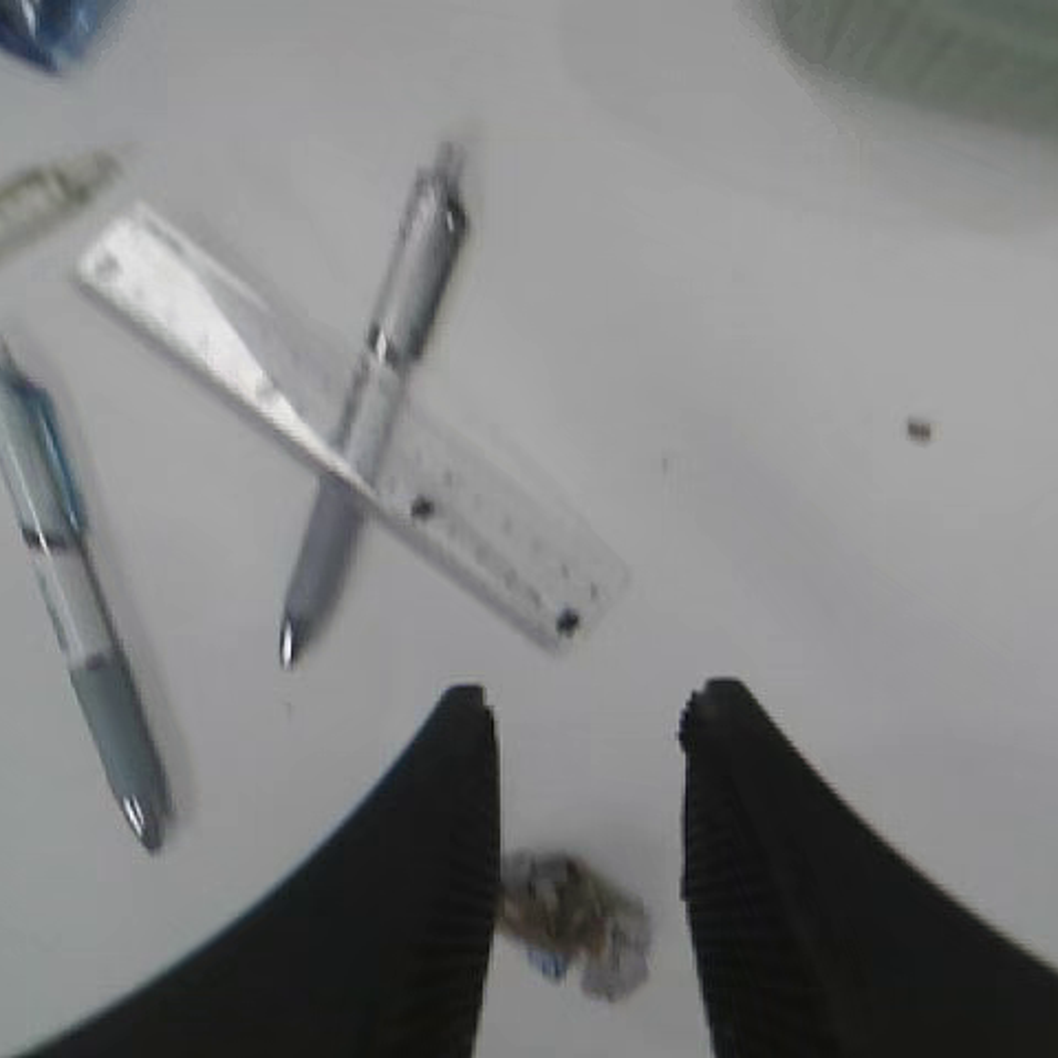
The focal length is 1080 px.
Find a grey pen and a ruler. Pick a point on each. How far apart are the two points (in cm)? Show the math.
Grey pen: at (14, 406), depth ≈ 28.5 cm
Ruler: at (505, 541), depth ≈ 28.6 cm
Offset in the image plane ≈ 13.3 cm
Depth offset = 28.6 − 28.5 = 0.1 cm
Straight-line distance = √(offset in the image plane² + depth offset²) = √(13.3² + 0.1²) = 13.3 cm
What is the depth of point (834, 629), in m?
0.28
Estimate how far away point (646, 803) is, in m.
0.29
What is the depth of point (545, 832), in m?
0.29
